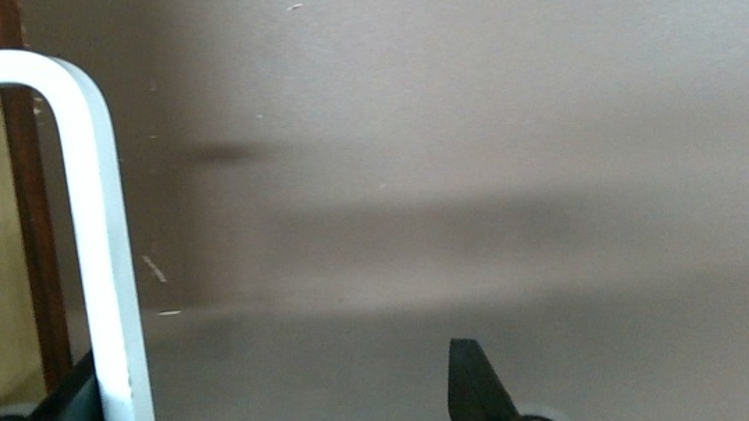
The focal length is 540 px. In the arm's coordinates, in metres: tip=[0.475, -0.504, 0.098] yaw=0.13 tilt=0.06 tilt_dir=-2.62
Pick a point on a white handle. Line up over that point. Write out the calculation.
White handle: at (99, 266)
Where the gripper would land: (316, 248)
Offset right in the picture ≈ -0.038 m
Offset up in the picture ≈ 0.040 m (measured in the arm's xy plane; from this camera angle, the point appears below the landing spot)
Picture right, in the arm's axes = (cos(yaw), sin(yaw)) = (cos(0.13), sin(0.13)) = (0.992, 0.130)
Picture up, in the arm's axes = (-sin(yaw), cos(yaw)) = (-0.130, 0.992)
Move = offset right × picture right + offset up × picture up = -0.038 × (0.992, 0.130) + 0.040 × (-0.130, 0.992) = (-0.043, 0.035) m
Goal = tip + move = (0.475, -0.504) + (-0.043, 0.035) = (0.432, -0.469) m
Distance to move = √((-0.043)² + 0.035²) = 0.055 m
Lined up already (within 0.02 m)? 0.055 ≥ 0.02, so no
